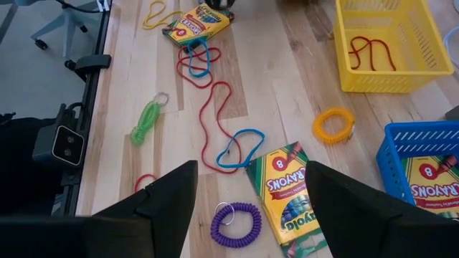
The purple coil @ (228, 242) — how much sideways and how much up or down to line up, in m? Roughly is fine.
0.01 left; 0.14 down
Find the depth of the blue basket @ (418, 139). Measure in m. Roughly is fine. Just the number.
0.25
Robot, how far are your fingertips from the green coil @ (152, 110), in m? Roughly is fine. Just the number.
0.26
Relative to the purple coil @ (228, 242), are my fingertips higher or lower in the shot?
Higher.
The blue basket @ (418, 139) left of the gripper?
No.
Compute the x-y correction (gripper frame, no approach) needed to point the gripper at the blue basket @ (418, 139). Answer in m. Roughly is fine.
0.19 right; 0.04 down
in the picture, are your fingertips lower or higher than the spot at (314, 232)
Higher.
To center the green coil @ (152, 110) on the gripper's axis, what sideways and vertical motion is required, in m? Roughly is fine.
0.12 left; 0.04 down
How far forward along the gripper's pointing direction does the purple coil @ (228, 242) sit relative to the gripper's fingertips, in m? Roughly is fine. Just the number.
0.09
